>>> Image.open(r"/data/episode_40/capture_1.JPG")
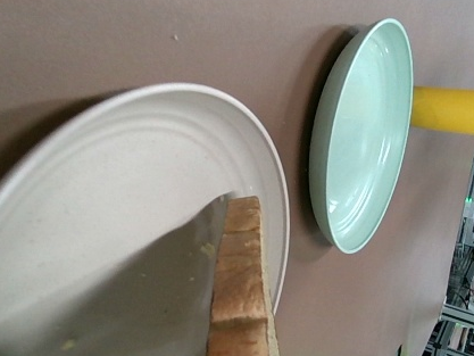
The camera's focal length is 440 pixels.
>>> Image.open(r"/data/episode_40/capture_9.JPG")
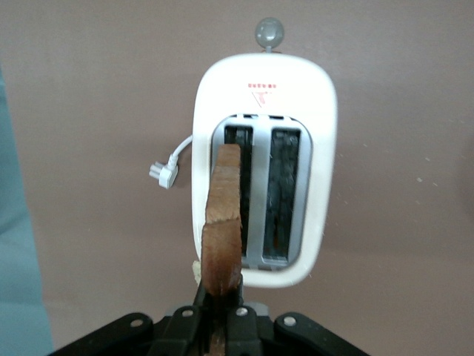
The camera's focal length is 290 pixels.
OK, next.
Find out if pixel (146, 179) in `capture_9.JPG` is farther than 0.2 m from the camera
yes
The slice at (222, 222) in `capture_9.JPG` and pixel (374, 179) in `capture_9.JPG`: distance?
about 0.334 m
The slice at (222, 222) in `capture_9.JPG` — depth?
about 0.138 m
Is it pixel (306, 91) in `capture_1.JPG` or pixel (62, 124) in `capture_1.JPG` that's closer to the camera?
pixel (62, 124) in `capture_1.JPG`
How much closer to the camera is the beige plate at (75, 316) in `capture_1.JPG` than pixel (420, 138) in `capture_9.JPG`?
0.202 m
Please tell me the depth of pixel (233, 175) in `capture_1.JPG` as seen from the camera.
about 0.249 m
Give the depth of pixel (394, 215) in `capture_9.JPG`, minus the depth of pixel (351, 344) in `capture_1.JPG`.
-0.153 m
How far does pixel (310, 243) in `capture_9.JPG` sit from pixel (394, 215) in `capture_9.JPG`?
about 0.216 m
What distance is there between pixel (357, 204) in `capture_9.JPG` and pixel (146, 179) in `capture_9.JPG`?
about 0.318 m
